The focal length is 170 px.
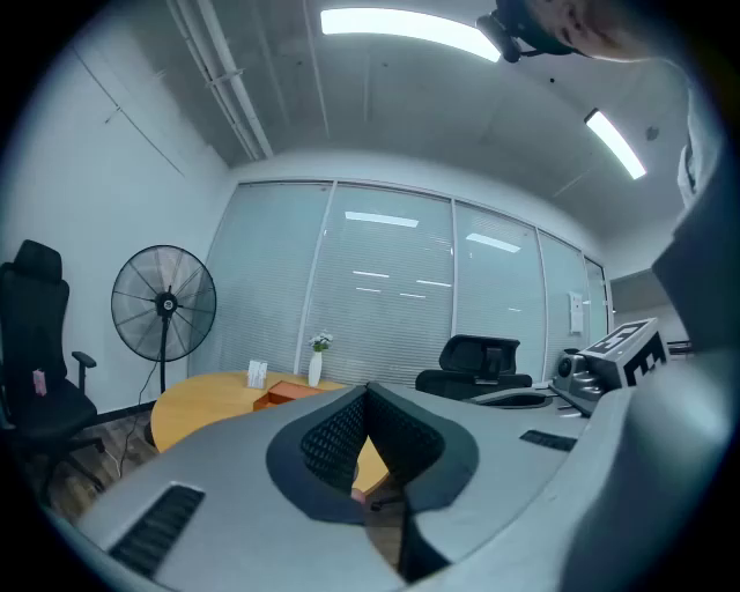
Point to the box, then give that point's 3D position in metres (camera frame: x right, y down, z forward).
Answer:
(286,397), at (-0.345, 0.416, 0.619)

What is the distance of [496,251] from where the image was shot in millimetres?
1369

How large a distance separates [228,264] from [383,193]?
1508 millimetres

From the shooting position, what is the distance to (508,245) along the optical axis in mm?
1389

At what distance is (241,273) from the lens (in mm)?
1259

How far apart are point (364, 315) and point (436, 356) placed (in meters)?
0.613

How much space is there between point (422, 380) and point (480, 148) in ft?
8.967

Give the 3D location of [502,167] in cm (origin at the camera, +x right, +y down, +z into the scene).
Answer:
(167.6, -164.1, 158.7)

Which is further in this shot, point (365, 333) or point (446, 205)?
point (446, 205)

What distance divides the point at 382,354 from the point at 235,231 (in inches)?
65.99

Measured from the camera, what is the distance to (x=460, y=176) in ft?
4.940

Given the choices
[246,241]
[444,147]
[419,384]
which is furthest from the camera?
[444,147]

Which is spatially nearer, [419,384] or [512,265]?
[419,384]

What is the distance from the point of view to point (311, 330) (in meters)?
1.211

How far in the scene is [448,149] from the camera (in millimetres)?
1575

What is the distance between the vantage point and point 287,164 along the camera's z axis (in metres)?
1.462

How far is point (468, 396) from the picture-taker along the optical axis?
0.568 metres

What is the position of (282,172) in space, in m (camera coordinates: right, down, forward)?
(-0.883, -1.252, 1.440)
